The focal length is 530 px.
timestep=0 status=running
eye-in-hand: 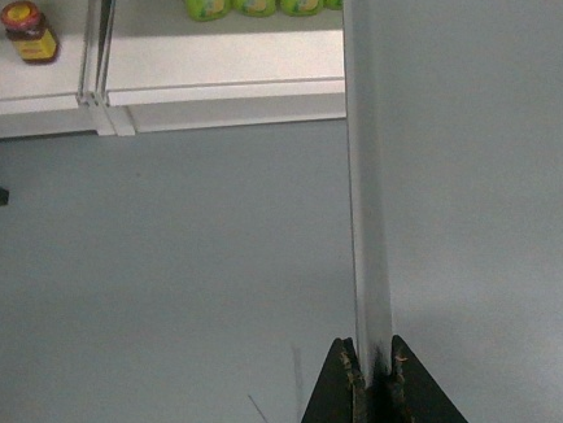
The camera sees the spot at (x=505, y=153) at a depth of 11cm.
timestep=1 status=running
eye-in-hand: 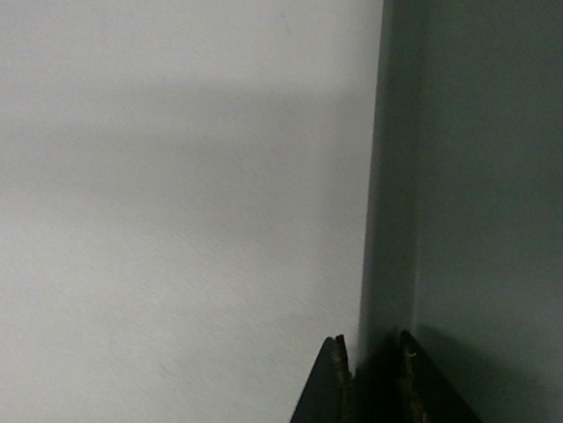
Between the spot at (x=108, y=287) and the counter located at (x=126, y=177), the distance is 3cm.
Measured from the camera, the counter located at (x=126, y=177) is 13cm away.
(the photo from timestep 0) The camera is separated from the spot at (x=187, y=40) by 109cm.
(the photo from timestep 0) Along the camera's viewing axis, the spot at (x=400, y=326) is 12cm out.
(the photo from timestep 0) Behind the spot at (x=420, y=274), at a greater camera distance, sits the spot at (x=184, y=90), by 92cm.
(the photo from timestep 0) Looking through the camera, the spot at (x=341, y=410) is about 7cm away.
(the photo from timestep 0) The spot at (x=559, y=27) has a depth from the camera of 13cm.
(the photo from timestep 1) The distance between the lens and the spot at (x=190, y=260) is 12cm.
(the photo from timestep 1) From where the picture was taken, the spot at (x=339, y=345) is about 9cm away.
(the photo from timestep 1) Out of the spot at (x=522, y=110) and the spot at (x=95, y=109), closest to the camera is the spot at (x=522, y=110).
